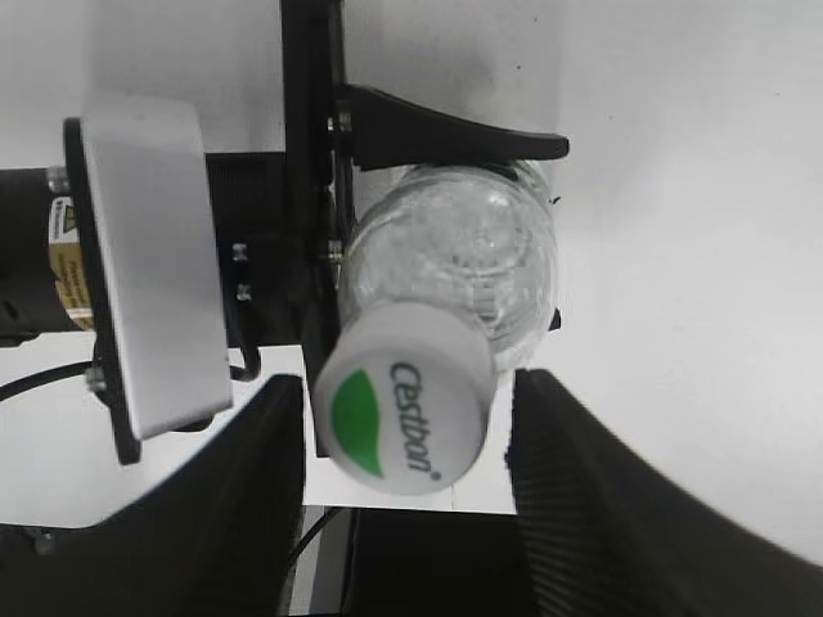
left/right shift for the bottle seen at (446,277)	Right 1.0 centimeters.
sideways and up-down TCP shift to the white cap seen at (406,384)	Left 0.0 centimeters, up 1.4 centimeters.
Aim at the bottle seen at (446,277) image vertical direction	Up.
